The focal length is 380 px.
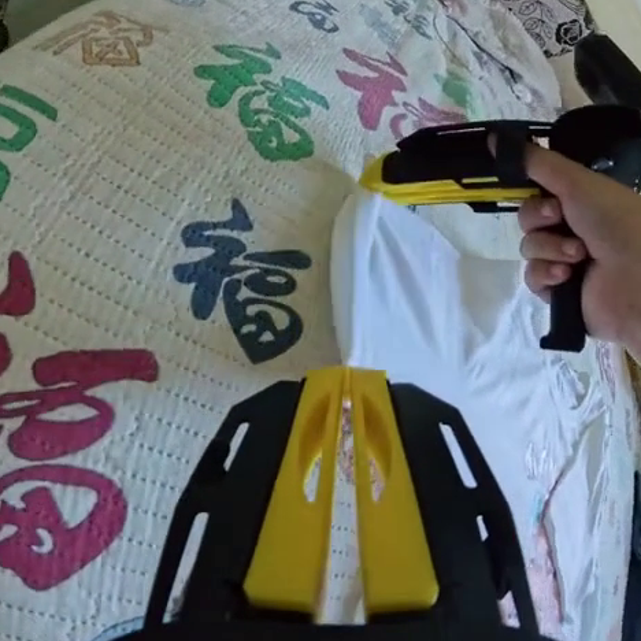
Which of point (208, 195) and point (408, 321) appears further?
point (408, 321)

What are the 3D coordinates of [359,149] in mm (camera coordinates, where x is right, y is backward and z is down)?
(30, -298, -139)

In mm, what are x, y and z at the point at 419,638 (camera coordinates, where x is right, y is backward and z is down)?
(14, -43, 47)

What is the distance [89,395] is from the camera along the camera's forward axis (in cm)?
14.0

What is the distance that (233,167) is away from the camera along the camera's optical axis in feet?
0.709

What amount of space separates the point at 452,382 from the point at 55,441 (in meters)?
0.261

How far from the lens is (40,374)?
129 mm

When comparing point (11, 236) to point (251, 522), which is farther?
point (11, 236)

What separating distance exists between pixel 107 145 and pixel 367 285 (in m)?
0.173

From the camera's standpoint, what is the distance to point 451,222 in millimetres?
347

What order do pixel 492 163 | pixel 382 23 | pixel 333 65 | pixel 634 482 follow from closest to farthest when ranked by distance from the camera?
1. pixel 492 163
2. pixel 333 65
3. pixel 382 23
4. pixel 634 482

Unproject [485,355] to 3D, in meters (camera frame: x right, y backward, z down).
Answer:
(0.151, -0.332, 0.030)

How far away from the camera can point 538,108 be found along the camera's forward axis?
0.974m

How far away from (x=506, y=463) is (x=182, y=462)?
0.285m

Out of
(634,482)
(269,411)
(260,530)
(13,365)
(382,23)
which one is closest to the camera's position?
(260,530)

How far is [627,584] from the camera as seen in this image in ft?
1.958

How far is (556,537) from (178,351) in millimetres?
448

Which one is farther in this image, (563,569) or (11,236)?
(563,569)

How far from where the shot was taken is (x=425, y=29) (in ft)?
1.709

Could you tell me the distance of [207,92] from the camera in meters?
0.220

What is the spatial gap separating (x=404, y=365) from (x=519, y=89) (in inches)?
39.34

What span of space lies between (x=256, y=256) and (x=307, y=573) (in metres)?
0.173

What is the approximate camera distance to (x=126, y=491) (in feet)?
0.449
